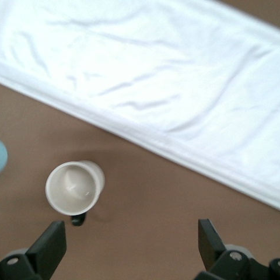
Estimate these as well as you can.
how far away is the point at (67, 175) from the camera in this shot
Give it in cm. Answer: Roughly 46.3cm
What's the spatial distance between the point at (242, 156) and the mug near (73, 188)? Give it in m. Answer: Roughly 0.365m
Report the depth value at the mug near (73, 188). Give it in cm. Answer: Roughly 46.8cm
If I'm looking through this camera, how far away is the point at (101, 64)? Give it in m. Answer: Roughly 0.487m
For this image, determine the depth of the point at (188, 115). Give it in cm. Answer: Roughly 48.6cm
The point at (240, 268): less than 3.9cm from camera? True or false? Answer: False
